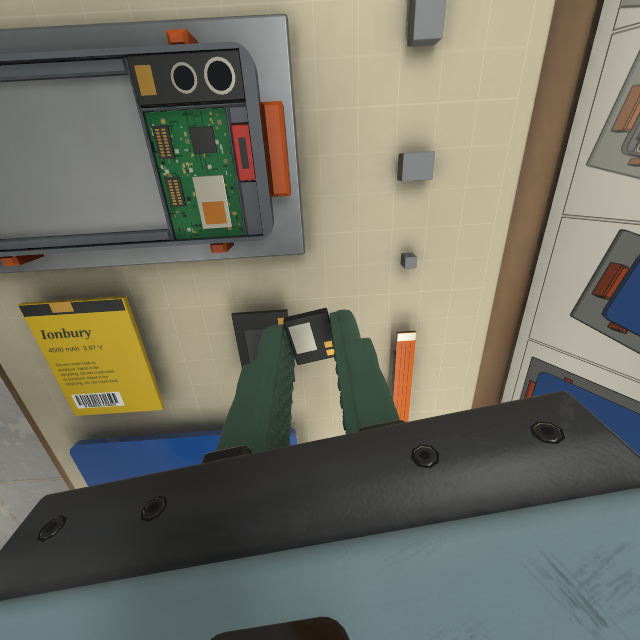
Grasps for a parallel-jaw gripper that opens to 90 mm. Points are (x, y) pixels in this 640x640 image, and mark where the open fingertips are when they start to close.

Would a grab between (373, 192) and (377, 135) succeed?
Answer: No

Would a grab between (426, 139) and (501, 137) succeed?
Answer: No

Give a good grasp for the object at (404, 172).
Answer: [[376, 167], [449, 165]]

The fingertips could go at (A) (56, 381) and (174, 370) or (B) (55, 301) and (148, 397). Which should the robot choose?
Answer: A

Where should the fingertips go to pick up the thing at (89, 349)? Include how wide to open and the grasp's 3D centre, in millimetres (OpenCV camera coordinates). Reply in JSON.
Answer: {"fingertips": [[40, 357], [170, 349]], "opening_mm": 84, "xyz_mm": [-140, 22, 210]}

